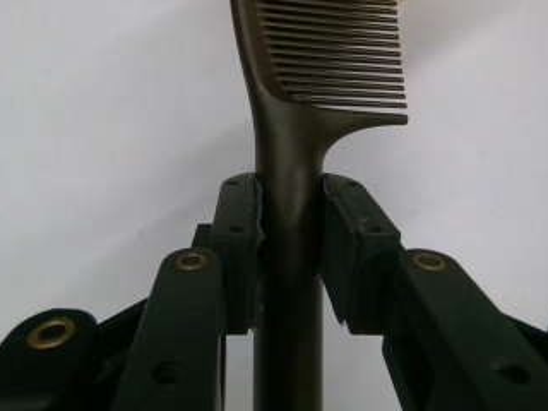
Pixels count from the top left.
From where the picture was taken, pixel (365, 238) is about 7.6 cm away.
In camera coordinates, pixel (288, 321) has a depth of 9.0 cm.
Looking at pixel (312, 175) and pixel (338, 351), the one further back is pixel (338, 351).
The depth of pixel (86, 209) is 16.5 cm.
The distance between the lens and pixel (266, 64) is 8.9 cm.
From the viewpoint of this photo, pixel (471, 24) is 21.5 cm away.
